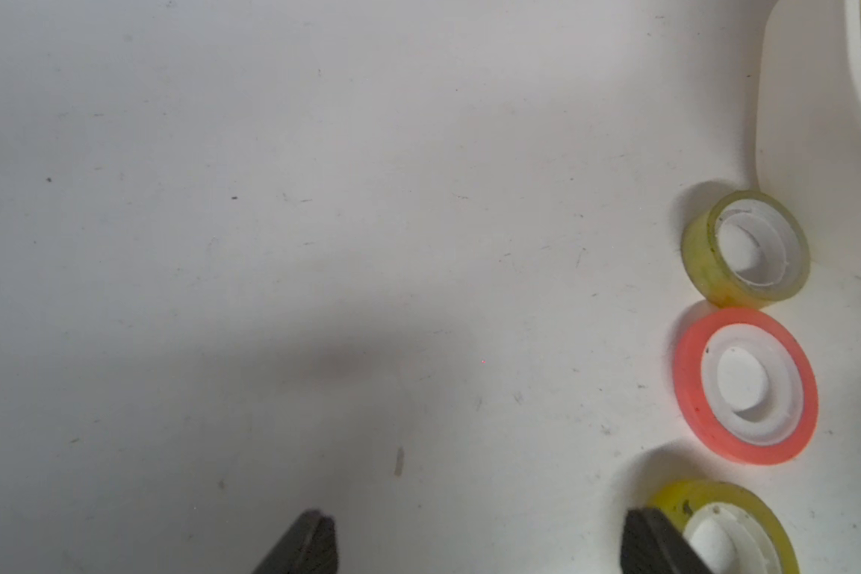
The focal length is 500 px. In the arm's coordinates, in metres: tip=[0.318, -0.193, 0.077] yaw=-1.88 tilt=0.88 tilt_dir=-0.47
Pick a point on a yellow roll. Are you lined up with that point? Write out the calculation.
Yellow roll: pixel (735, 559)
Where the gripper would land if lowered vertically: (443, 505)
Gap right in the picture ~ 0.095 m
Gap up in the picture ~ -0.017 m
Picture right, in the arm's axes = (cos(yaw), sin(yaw)) = (cos(-1.88), sin(-1.88)) = (-0.304, -0.953)
Picture up, in the arm's axes = (-sin(yaw), cos(yaw)) = (0.953, -0.304)
Move = gap right * picture right + gap up * picture up = 0.095 * (-0.304, -0.953) + (-0.017) * (0.953, -0.304) = (-0.045, -0.085) m
Target = tip + move = (0.318, -0.193) + (-0.045, -0.085) = (0.273, -0.278) m
Distance to move = sqrt((-0.045)**2 + (-0.085)**2) = 0.096 m
Lined up (within 0.02 m)? 0.096 >= 0.02, so no
